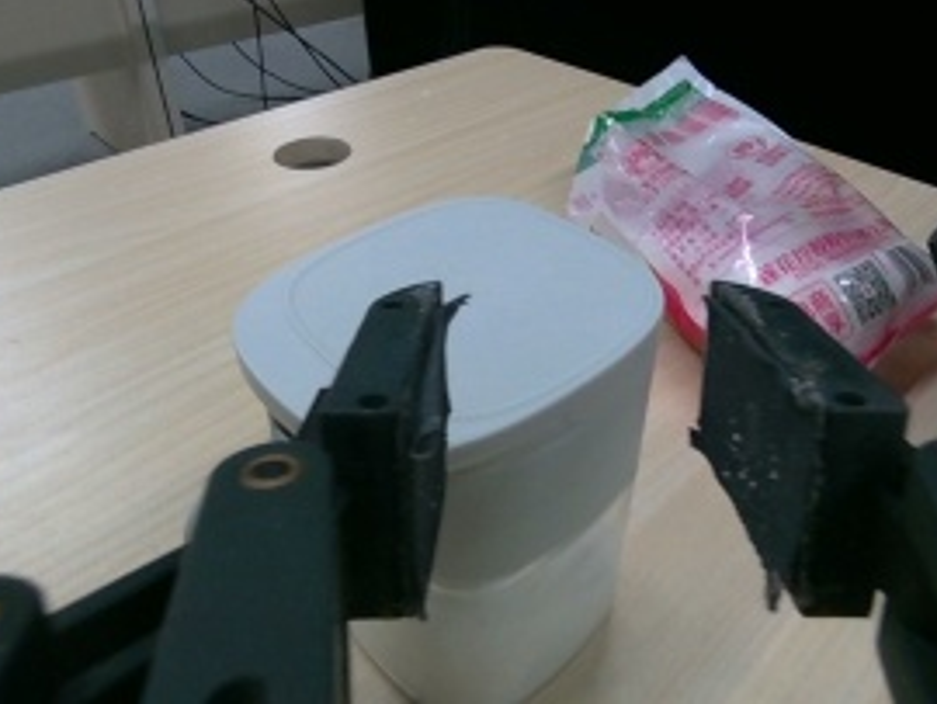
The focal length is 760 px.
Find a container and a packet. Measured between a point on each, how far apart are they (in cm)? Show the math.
Container: at (550, 341), depth ≈ 15.3 cm
Packet: at (702, 189), depth ≈ 32.9 cm
Gap across the image ≈ 9.2 cm
Depth gap = 32.9 - 15.3 = 17.6 cm
Straight-line distance = sqrt(gap across the image^2 + depth gap^2) = sqrt(9.2^2 + 17.6^2) = 19.9 cm
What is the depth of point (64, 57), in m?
1.551
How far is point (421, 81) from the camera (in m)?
0.605
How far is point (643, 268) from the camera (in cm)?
17.4
